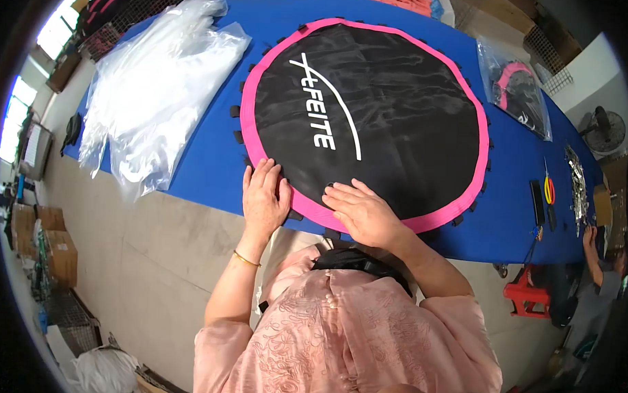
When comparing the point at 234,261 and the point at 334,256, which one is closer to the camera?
the point at 234,261

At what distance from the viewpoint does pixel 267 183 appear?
402mm

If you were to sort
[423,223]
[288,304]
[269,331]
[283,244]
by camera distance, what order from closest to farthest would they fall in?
[269,331] < [288,304] < [423,223] < [283,244]

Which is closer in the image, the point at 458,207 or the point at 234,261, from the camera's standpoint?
the point at 234,261

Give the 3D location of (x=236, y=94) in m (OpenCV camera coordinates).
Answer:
(-0.210, -0.271, 0.488)

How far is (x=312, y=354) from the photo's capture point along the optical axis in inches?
7.46

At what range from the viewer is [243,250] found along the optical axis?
395mm

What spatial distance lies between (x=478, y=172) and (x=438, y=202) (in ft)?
0.60

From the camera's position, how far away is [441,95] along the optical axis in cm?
47.8

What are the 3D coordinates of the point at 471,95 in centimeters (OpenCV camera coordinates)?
(51.5, -33.3, 48.6)

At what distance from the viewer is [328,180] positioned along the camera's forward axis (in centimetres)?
45.7

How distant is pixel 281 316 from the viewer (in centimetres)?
23.4

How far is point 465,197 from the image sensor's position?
0.44m

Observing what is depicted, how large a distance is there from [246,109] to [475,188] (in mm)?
638

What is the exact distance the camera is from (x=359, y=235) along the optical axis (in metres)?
0.38

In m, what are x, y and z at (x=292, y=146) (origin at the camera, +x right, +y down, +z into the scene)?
(-0.051, -0.116, 0.475)

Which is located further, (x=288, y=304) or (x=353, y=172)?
(x=353, y=172)

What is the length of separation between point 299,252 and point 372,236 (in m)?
0.26

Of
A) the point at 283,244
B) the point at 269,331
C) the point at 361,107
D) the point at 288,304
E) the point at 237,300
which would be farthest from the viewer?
the point at 283,244

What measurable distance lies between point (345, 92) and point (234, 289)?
1.715 feet

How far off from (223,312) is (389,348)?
12.41 inches

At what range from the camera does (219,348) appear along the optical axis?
0.793ft

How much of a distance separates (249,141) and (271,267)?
344 mm
